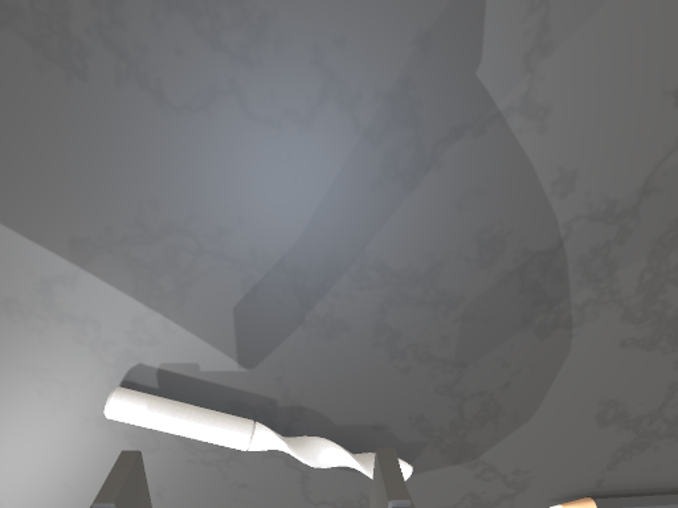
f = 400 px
Query: How far must I translate sideways so my jaws align with the drill bit? I need it in millimeters.
Result: left by 12mm
Query: Left or right of the gripper: the spot at pixel [175, 282]?
Result: left
Query: How far in front of the end effector tip, along its axis, is the drill bit? I need it in millimeters.
Result: 22mm
Query: Would the gripper have to move left or right to meet the spot at pixel [540, 156]?
Result: right
Query: How far should I advance the hand so its fingertips are level with the spot at pixel [175, 282]? I need it in millimeters.
Result: 30mm
Query: Going 10mm along the direction the fingers point: short of the spot at pixel [540, 156] still?
Result: yep
